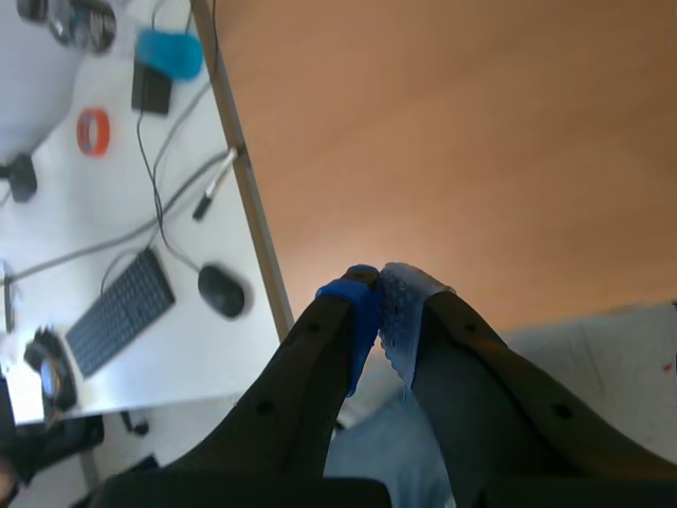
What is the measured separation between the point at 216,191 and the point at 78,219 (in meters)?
0.451

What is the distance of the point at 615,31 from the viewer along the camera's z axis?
1.158ft

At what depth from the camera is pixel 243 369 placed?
2.094ft

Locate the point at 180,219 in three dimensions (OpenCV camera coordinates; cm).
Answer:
(-26.7, -7.1, 68.8)

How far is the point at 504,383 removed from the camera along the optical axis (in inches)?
2.91

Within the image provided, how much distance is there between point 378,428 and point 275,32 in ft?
2.162

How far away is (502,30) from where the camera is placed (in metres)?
0.401

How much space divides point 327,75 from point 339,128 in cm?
6.9

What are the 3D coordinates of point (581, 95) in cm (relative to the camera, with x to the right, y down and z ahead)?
(21.5, -15.0, 37.0)

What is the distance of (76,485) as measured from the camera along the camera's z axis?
241.5 cm

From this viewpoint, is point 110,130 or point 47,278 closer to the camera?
point 110,130

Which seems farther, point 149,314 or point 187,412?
point 187,412

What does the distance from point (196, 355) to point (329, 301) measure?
660 mm

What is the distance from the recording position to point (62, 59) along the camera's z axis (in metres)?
0.828

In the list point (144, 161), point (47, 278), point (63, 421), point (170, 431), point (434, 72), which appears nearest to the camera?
point (434, 72)

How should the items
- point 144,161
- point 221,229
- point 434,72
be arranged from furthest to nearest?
point 144,161, point 221,229, point 434,72

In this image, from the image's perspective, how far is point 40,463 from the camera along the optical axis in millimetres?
1694

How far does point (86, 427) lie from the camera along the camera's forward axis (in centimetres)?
190.6

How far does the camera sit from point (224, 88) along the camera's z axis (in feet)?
2.039

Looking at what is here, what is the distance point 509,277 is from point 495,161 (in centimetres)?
11.8

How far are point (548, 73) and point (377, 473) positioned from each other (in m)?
0.652

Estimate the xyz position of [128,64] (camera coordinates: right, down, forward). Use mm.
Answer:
(-380, -355, 735)

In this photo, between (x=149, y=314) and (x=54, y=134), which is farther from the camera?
(x=54, y=134)
